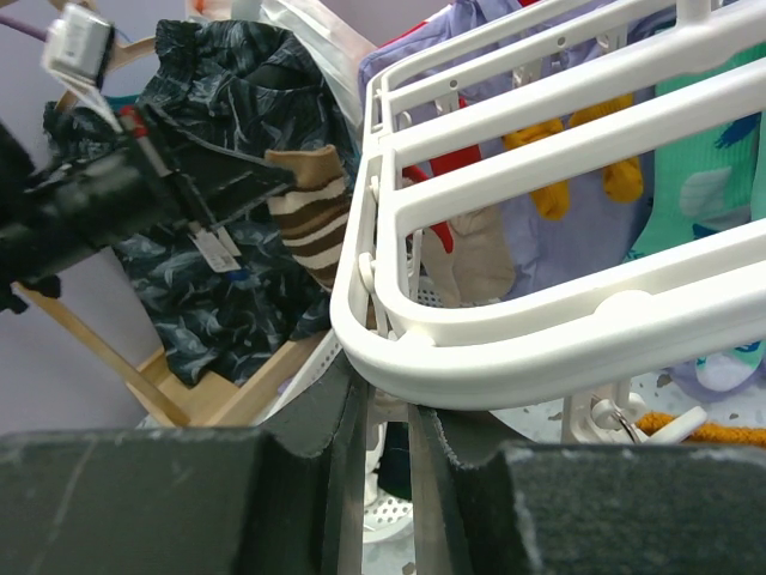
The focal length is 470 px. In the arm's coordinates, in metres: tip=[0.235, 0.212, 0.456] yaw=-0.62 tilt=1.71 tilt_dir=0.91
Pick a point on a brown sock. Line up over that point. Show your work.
Brown sock: at (309, 215)
Going straight down, the gripper lands at: (388, 351)
Gap right in the image: about -0.100 m
Gap up in the image: about 0.248 m
Image right, in the arm's axes = (cos(yaw), sin(yaw)) = (cos(-0.62), sin(-0.62)) = (0.814, -0.581)
Image up, in the arm's axes = (-sin(yaw), cos(yaw)) = (0.581, 0.814)
Move = gap right * image right + gap up * image up = -0.100 * (0.814, -0.581) + 0.248 * (0.581, 0.814) = (0.063, 0.260) m
New position = tip + move = (0.235, 0.212) + (0.063, 0.260) = (0.298, 0.472) m
Distance to move = sqrt(0.063^2 + 0.260^2) = 0.268 m
Lined up to begin with (within 0.02 m)? 0.268 >= 0.02, so no
